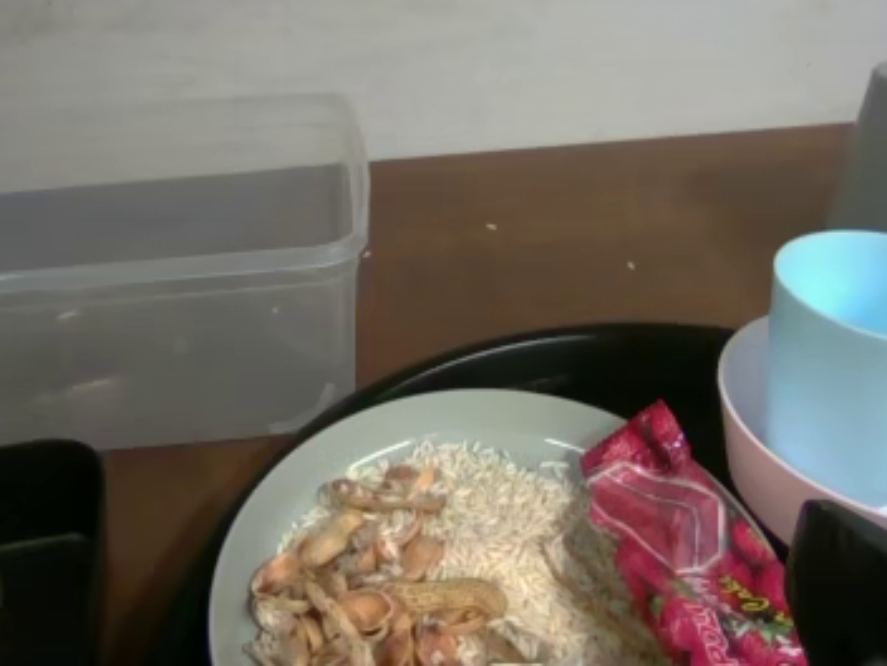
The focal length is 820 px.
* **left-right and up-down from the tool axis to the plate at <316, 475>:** Left by 3.1 cm, then down by 14.3 cm.
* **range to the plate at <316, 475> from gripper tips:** 23.0 cm.
